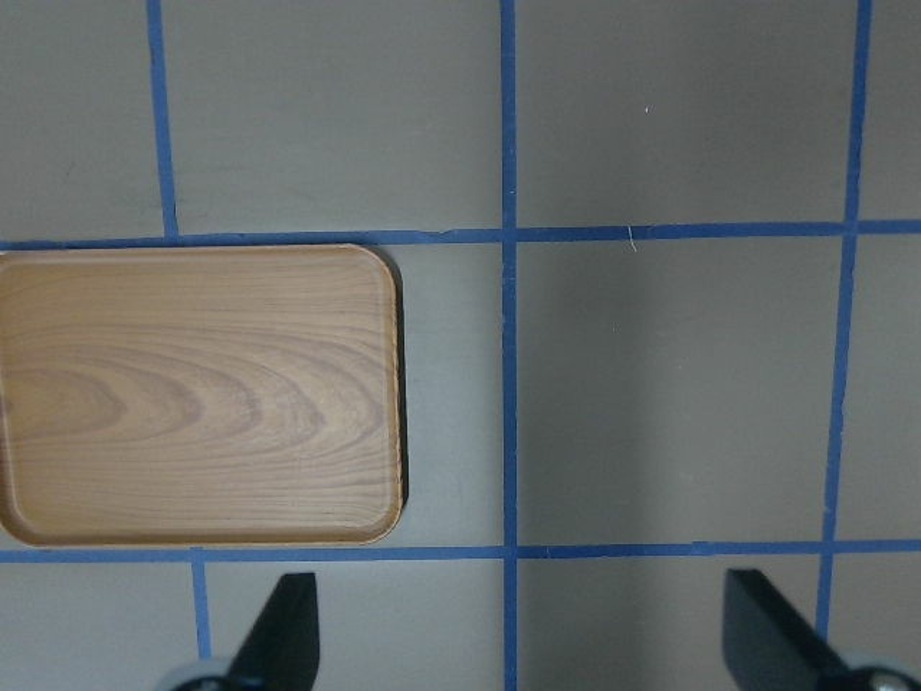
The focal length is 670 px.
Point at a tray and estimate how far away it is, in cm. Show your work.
Pixel: (199, 396)
Endpoints: (200, 250), (202, 544)
Span in the image = sqrt((202 - 200)**2 + (544 - 250)**2) = 294 px
True span ~ 22.5 cm
Distance = focal length * true span / span in the image = 670 * 22.5 / 294 = 51.3 cm
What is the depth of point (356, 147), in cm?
47.1
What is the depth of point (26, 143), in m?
0.473
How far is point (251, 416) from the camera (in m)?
0.499
